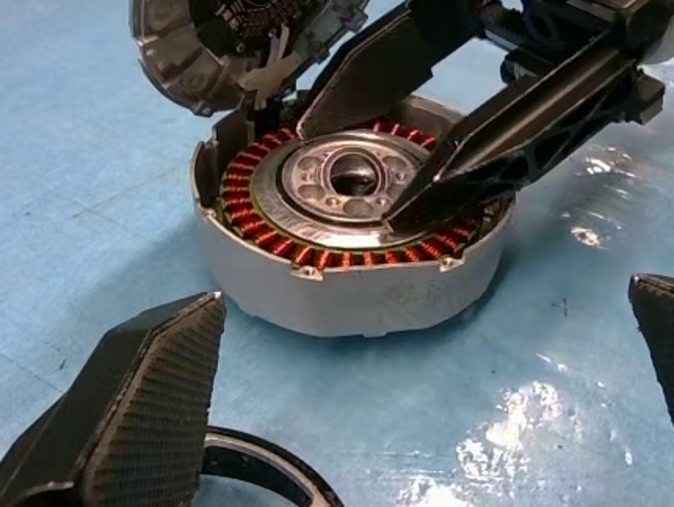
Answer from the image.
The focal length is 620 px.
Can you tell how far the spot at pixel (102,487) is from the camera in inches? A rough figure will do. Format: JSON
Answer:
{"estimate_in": 3}
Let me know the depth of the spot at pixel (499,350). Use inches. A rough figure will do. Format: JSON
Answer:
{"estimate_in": 7}
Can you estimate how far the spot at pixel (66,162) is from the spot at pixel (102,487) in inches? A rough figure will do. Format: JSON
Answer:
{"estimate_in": 8}
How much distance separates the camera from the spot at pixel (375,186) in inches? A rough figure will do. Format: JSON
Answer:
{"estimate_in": 7}
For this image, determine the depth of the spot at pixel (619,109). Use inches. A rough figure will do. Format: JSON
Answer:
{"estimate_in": 7}
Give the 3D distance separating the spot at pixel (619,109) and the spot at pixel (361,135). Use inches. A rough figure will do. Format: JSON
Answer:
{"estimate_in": 3}
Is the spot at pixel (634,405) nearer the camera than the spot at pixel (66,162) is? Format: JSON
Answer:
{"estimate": true}
